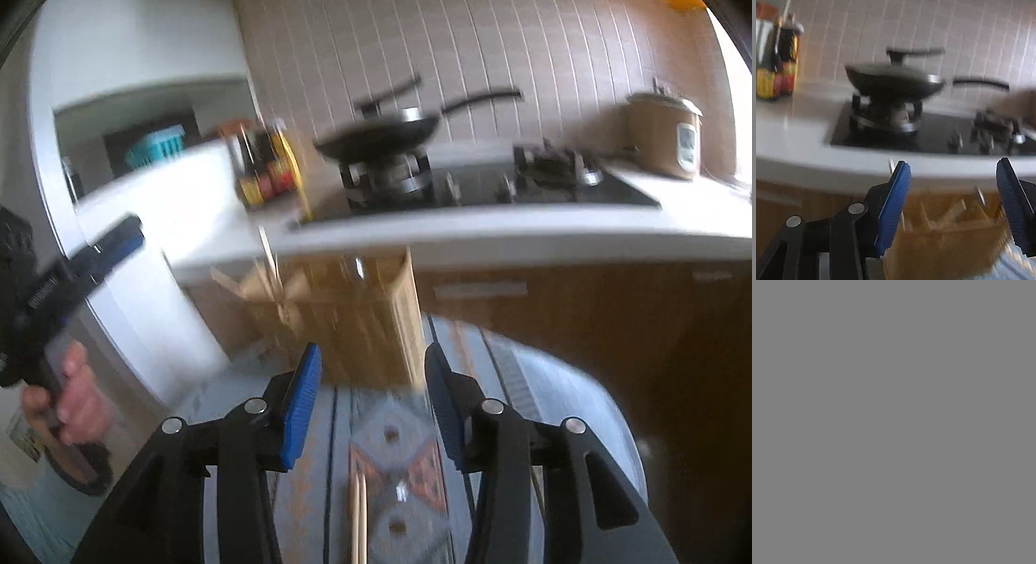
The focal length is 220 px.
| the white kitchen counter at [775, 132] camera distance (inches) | 18.5 |
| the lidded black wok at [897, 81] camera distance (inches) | 21.4 |
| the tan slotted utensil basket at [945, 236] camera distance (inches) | 9.7 |
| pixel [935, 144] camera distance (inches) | 22.8 |
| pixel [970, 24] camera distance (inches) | 34.4 |
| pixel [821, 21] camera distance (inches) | 31.5 |
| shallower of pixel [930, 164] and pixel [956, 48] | pixel [930, 164] |
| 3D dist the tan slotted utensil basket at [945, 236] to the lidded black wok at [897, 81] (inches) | 15.8 |
